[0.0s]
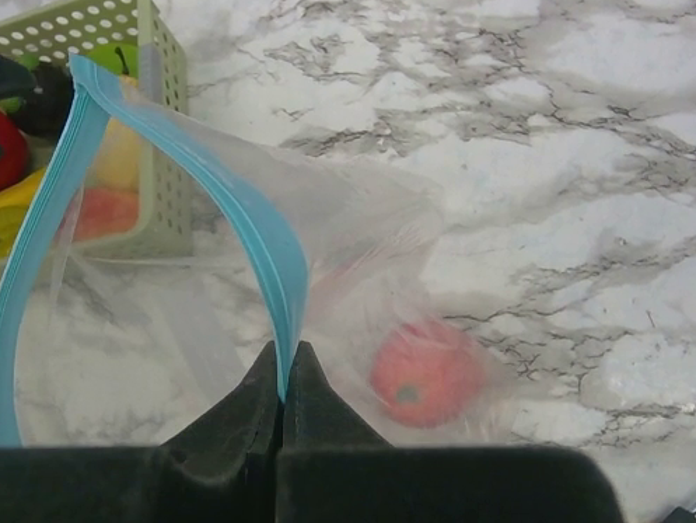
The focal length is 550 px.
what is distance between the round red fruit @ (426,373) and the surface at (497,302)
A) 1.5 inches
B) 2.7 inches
B) 2.7 inches
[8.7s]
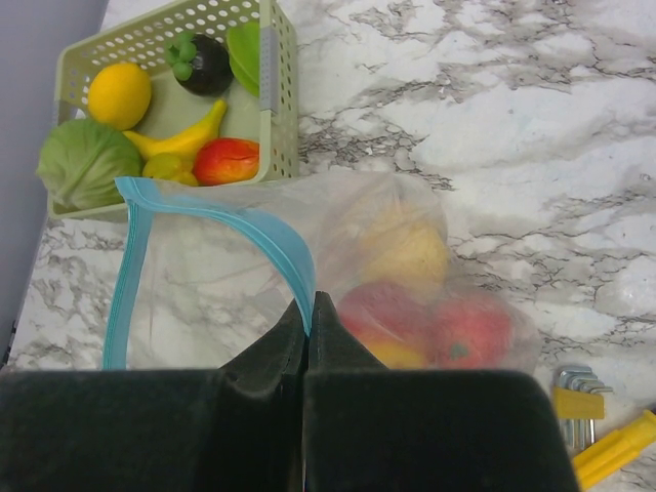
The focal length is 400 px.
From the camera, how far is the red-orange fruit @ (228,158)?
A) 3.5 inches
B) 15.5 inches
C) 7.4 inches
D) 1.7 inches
B) 15.5 inches
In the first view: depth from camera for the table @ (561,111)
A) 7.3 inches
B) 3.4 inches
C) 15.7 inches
C) 15.7 inches
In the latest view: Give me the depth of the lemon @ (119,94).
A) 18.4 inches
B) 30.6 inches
A) 18.4 inches
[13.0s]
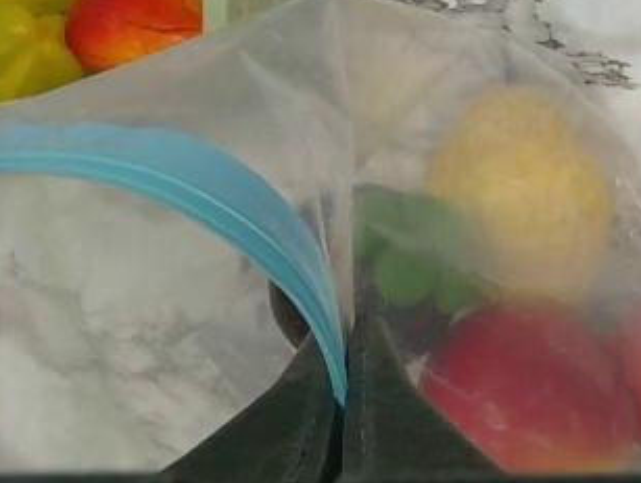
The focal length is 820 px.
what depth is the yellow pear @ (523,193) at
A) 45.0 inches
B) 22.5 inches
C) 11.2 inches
C) 11.2 inches
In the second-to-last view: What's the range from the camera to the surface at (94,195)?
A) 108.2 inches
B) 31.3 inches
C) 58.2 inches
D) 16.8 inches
D) 16.8 inches
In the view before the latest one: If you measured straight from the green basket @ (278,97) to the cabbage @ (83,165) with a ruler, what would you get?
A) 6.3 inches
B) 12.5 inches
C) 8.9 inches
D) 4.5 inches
C) 8.9 inches
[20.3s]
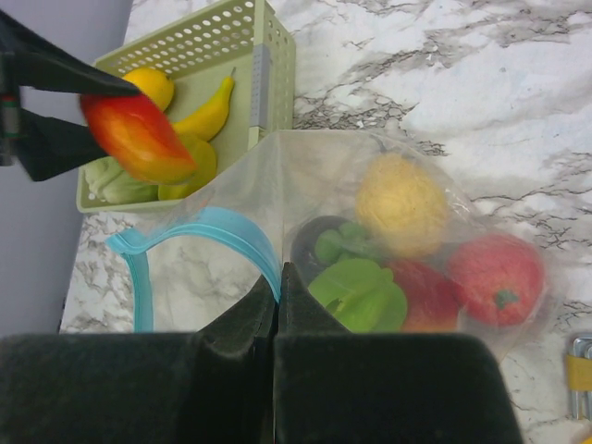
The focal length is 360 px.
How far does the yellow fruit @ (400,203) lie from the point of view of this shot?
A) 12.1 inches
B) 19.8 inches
A) 12.1 inches
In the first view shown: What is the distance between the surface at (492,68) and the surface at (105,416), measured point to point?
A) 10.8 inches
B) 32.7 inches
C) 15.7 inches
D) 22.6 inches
C) 15.7 inches
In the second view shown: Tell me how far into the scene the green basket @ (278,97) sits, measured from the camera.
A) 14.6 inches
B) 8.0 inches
A) 14.6 inches
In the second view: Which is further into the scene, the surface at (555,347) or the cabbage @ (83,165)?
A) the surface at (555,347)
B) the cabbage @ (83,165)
B) the cabbage @ (83,165)
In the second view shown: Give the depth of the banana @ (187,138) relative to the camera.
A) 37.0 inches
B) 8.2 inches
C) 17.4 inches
C) 17.4 inches
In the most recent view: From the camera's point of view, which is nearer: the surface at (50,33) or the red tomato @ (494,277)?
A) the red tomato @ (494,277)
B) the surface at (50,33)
A) the red tomato @ (494,277)
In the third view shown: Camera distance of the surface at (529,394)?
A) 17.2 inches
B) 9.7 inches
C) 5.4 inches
B) 9.7 inches
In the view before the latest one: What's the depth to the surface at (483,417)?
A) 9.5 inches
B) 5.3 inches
A) 9.5 inches
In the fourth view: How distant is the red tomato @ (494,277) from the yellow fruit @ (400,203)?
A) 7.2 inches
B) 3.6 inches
B) 3.6 inches
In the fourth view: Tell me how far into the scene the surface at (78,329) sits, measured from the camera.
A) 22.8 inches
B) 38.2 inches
A) 22.8 inches
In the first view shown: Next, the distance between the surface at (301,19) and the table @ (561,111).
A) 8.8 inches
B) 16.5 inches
A) 8.8 inches
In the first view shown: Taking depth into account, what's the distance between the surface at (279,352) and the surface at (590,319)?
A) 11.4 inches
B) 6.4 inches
A) 11.4 inches
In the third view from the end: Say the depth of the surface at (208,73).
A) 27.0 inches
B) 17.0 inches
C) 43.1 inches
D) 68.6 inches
B) 17.0 inches
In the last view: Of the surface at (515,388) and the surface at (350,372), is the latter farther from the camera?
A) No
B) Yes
A) No
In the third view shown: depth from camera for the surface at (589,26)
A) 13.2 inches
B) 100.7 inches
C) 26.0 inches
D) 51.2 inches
A) 13.2 inches
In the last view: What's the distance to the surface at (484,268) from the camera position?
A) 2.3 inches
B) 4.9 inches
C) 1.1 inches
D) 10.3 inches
D) 10.3 inches
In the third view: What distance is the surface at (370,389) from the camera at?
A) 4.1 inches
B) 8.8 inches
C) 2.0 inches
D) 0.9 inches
A) 4.1 inches
